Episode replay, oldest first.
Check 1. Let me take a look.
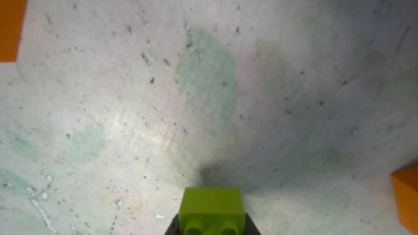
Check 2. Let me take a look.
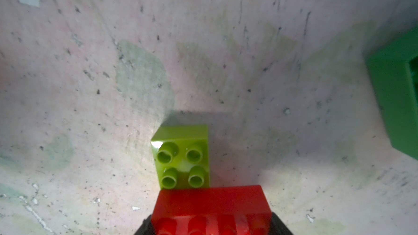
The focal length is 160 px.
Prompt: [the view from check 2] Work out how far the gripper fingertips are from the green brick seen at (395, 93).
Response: 11.9cm

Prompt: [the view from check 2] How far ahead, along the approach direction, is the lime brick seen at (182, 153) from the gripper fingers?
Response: 0.7cm

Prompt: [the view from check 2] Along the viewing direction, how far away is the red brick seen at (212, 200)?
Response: 8.5cm

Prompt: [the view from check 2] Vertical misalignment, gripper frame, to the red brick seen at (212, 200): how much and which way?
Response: 1.8cm up

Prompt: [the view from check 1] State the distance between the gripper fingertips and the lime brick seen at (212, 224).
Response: 1.8cm

